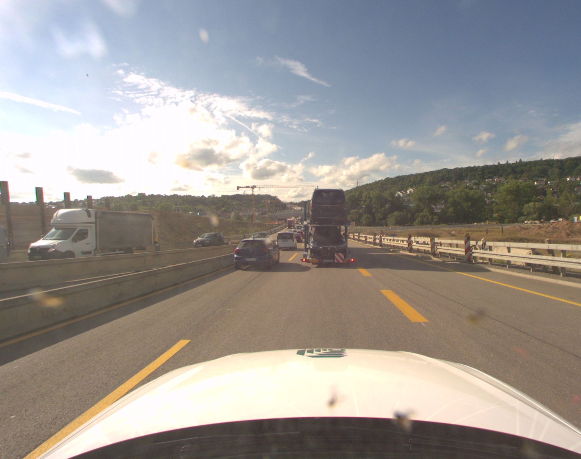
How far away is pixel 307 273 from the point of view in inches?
471

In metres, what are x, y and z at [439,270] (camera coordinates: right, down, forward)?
(6.33, 1.69, 12.11)

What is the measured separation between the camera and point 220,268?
45.9 feet

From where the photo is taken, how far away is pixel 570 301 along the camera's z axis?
6.05 metres

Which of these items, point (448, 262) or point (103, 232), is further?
point (103, 232)

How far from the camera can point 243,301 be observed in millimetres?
7218

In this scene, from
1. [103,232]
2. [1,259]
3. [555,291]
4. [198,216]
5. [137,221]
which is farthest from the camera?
[198,216]

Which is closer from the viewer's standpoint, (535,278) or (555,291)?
(555,291)

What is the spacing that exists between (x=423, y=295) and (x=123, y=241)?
67.5 feet

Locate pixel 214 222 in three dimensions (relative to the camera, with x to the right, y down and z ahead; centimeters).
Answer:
(-1708, -154, 7115)

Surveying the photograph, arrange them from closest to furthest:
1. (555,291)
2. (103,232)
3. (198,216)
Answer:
(555,291) < (103,232) < (198,216)

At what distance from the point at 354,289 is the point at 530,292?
453 centimetres

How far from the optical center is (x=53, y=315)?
5.72 meters

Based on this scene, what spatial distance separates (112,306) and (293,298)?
399cm

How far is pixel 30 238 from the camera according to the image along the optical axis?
40.3 ft

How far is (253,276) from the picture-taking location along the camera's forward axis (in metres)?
11.4

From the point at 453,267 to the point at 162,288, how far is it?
11.8 meters

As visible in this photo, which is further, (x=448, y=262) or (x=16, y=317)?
(x=448, y=262)

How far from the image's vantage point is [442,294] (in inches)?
284

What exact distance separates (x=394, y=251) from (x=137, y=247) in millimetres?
19934

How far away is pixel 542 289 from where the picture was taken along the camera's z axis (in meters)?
7.50

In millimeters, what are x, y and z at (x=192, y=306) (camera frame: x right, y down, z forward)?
(-2119, 1682, 6809)

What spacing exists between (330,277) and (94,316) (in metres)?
6.79
